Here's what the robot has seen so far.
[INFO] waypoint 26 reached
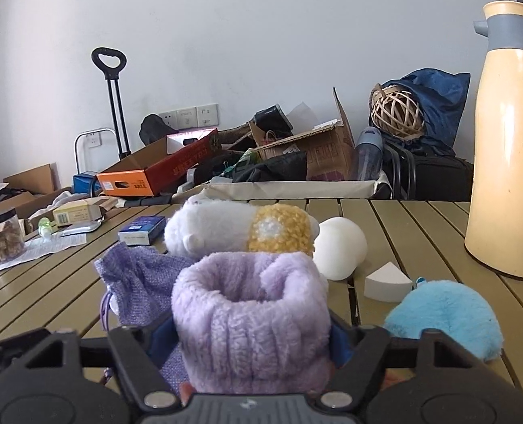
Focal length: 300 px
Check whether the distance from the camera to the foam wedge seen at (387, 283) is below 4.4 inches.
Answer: no
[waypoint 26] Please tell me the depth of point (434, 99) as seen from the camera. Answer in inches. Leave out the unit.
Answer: 31.2
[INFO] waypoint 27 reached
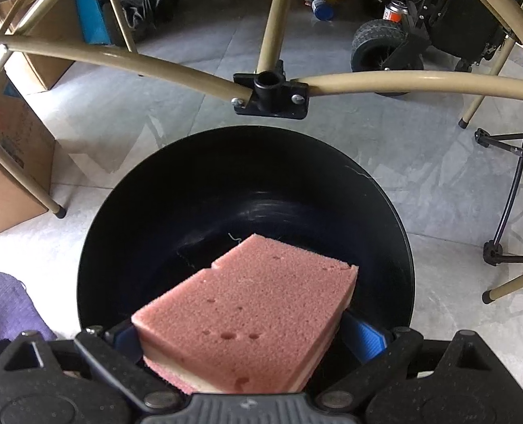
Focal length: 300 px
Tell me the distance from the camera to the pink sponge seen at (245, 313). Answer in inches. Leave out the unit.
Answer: 4.2
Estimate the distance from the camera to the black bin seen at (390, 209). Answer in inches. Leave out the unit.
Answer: 7.4
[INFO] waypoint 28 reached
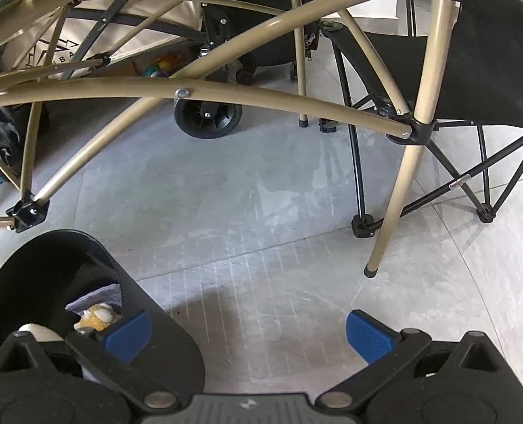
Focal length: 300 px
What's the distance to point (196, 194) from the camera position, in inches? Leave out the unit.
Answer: 25.4
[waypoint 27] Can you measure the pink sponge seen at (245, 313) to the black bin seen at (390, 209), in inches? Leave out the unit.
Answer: 5.1
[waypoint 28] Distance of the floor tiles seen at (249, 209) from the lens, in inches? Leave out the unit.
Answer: 24.0
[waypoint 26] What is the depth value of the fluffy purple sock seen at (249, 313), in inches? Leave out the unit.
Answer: 3.9
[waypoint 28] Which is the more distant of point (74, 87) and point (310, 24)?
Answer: point (310, 24)
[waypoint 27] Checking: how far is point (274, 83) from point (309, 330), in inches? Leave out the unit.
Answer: 6.1
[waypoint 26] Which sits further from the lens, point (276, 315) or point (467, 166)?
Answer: point (467, 166)
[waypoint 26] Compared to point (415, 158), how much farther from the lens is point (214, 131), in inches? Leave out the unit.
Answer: 7.2
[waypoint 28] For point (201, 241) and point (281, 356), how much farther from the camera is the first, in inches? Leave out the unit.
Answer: 5.7
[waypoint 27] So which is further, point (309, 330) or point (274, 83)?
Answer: point (274, 83)
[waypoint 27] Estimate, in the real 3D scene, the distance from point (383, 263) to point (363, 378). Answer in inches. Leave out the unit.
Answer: 6.0
